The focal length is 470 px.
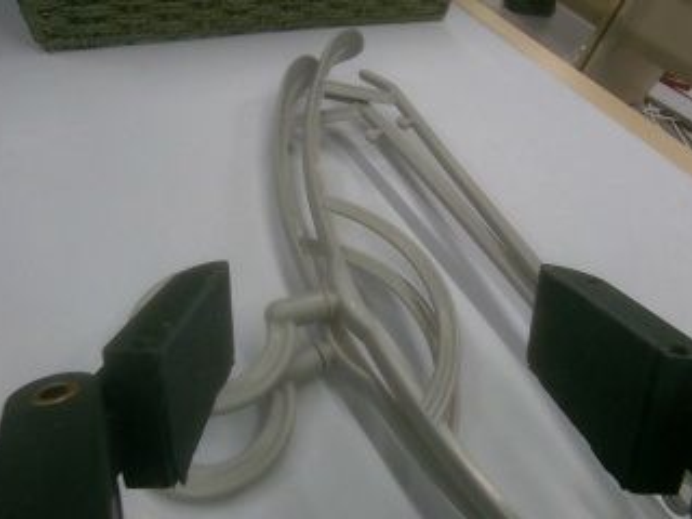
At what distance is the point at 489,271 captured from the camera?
268 mm

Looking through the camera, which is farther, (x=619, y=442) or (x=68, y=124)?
(x=68, y=124)

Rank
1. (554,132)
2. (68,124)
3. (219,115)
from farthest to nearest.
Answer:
(554,132), (219,115), (68,124)

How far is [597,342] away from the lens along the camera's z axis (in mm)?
82

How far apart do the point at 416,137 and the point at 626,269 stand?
0.161m

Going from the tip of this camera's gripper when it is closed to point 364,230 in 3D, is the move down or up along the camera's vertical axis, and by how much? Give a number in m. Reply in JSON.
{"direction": "up", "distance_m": 0.023}

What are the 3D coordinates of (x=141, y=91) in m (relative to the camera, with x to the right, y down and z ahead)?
(-0.135, -0.110, 0.306)

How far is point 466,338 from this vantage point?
235 mm

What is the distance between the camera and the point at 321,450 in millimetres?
186

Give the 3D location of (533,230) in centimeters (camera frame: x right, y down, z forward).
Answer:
(11.9, -1.9, 30.0)

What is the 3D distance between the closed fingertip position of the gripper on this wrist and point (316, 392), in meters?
0.104

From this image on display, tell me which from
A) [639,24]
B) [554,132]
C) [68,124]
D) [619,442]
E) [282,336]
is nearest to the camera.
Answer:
[619,442]

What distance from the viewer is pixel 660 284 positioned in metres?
0.292

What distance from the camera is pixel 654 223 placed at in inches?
13.07

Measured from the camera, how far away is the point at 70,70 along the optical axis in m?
0.304

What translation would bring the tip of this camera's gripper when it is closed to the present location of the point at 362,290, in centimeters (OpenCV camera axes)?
(0.1, 0.9, 12.8)

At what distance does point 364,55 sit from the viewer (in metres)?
0.404

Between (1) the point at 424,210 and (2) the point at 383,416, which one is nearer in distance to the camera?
(2) the point at 383,416

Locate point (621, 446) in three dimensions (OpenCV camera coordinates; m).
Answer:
(0.044, 0.030, 0.076)

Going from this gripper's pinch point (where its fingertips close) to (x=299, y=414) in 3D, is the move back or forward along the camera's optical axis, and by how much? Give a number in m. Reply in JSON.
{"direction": "forward", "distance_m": 0.081}

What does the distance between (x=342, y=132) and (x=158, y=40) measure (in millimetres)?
158

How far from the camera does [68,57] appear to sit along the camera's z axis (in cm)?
31.3

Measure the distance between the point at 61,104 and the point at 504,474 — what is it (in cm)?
31.4

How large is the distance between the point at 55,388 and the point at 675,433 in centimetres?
9.2

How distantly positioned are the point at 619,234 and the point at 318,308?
0.761 feet

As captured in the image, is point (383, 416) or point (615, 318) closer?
point (615, 318)

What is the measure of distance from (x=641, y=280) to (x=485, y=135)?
0.490 feet
